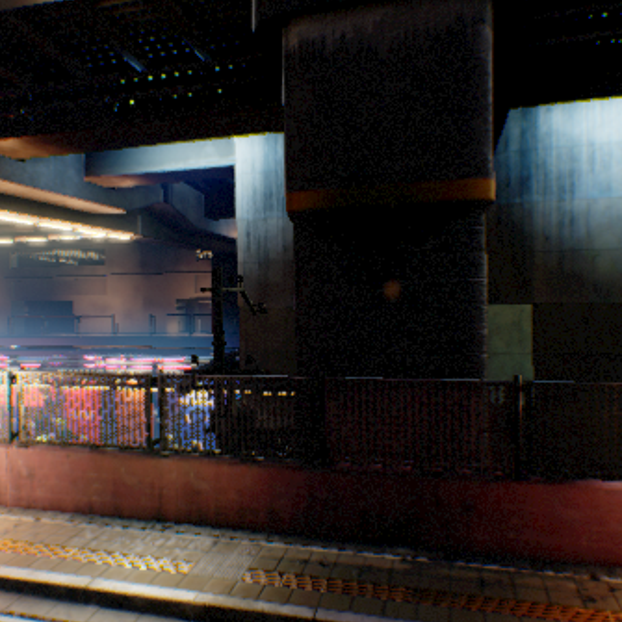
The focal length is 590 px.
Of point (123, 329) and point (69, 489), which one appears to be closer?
point (69, 489)

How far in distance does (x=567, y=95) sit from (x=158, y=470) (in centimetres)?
1221

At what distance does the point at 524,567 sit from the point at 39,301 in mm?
62681

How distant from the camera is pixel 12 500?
9.34 metres

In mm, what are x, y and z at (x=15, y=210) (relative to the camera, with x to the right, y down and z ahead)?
(-10185, -3437, 19668)

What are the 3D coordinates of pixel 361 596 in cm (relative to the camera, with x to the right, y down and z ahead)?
(53, 321, 672)

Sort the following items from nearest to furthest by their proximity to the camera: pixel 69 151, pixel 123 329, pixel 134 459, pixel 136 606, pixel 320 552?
pixel 136 606 < pixel 320 552 < pixel 134 459 < pixel 69 151 < pixel 123 329

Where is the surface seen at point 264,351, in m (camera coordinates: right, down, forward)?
(-1.65, 1.38, 20.01)

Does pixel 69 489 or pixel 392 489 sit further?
pixel 69 489

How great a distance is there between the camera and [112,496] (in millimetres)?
8931

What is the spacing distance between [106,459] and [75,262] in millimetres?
55129

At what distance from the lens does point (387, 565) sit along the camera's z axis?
7506mm

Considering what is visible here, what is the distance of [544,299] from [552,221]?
2289 millimetres

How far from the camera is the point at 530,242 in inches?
714

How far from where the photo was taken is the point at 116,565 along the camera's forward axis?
7400mm

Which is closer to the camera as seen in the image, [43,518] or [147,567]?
[147,567]

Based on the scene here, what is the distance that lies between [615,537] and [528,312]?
11417 mm

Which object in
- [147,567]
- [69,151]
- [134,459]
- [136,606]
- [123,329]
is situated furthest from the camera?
[123,329]

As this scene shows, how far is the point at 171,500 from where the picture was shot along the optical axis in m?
8.72

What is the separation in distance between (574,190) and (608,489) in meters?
12.5

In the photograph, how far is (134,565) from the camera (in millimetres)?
7396

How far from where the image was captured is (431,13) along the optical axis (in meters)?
9.25

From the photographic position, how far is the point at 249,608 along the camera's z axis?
6.43 meters
